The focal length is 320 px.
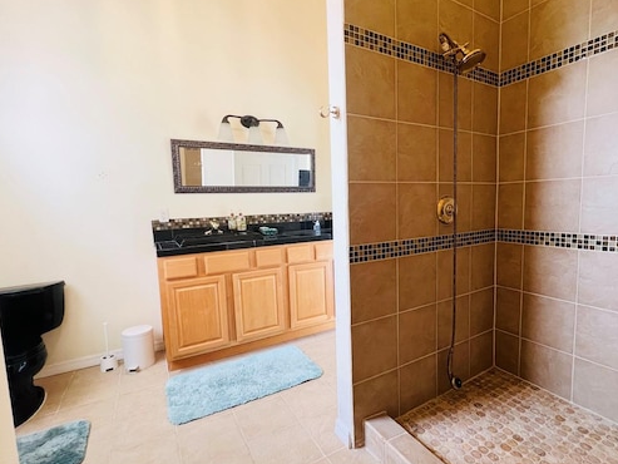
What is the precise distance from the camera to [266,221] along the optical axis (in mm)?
3072

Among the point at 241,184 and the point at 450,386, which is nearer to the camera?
the point at 450,386

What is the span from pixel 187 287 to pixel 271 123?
1.59 metres

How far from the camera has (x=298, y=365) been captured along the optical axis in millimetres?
2324

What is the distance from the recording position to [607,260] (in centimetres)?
137

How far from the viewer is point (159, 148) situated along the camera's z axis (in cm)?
267

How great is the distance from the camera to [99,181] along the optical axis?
250 cm

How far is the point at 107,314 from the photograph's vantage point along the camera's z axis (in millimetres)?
2595

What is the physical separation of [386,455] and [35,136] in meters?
2.82

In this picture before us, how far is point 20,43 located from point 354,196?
95.9 inches

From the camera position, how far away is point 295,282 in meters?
2.71

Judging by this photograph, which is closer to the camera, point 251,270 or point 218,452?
point 218,452

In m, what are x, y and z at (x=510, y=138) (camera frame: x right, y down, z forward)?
(1.15, -0.53, 1.74)

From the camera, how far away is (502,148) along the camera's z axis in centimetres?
179

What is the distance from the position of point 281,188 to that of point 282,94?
2.79ft

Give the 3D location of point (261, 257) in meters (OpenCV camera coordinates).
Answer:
(-0.35, 0.20, 2.57)

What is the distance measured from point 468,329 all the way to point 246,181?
214 cm

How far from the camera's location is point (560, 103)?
1498 millimetres

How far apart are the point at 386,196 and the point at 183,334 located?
5.73 feet

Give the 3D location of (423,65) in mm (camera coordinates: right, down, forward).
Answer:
(553, -796, 1515)

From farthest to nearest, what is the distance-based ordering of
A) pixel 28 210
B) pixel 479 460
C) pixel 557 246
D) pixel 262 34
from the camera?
pixel 262 34, pixel 28 210, pixel 557 246, pixel 479 460

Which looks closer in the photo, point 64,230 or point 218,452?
point 218,452

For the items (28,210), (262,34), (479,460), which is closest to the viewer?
(479,460)
